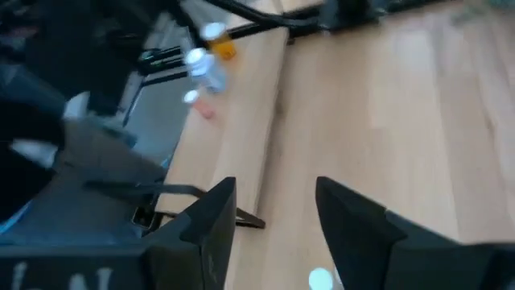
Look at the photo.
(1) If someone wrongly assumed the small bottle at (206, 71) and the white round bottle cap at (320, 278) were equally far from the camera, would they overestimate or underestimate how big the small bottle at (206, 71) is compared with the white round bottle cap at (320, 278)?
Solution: underestimate
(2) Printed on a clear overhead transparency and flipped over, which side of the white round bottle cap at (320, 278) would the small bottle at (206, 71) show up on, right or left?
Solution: right
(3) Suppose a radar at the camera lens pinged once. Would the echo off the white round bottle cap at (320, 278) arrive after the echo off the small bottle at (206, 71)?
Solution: no
